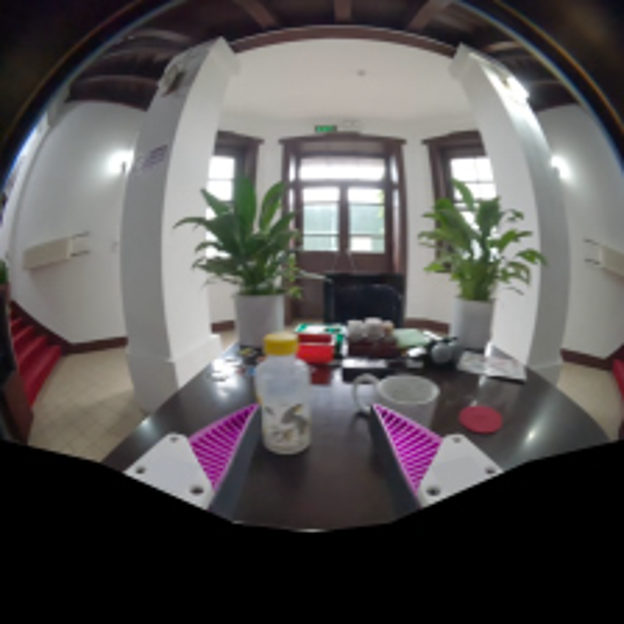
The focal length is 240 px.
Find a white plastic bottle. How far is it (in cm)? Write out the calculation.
Position in the image: (282, 383)
Opposite edges: (257, 392), (307, 392)
Size in the image = 307 − 257 = 50 px
True size ≈ 6.0 cm
Distance = focal length × true size / size in the image = 240 × 6.0 / 50 = 28.8 cm
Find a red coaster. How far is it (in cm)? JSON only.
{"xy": [480, 419], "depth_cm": 31.8}
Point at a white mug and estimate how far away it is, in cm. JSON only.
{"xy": [405, 394], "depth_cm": 35.9}
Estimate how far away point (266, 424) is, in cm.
28.6
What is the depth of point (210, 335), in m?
1.69
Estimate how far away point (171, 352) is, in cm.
124.3
